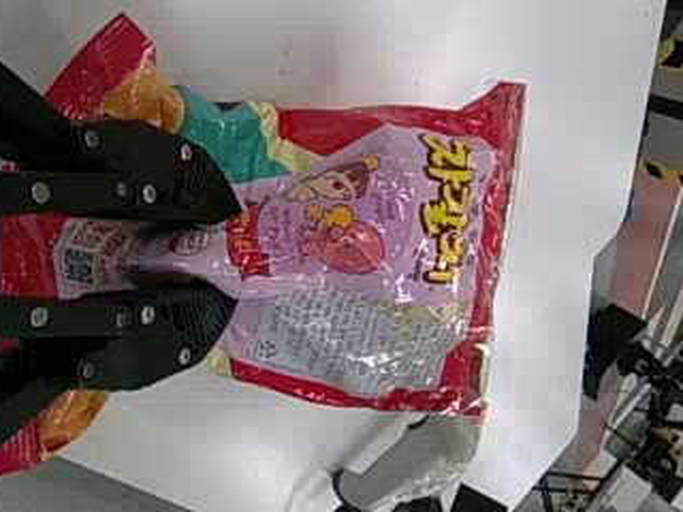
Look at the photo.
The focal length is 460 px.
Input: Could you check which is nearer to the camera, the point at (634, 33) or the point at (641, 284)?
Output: The point at (634, 33)
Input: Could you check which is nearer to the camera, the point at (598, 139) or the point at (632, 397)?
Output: The point at (598, 139)
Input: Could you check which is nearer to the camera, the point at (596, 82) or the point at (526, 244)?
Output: The point at (596, 82)
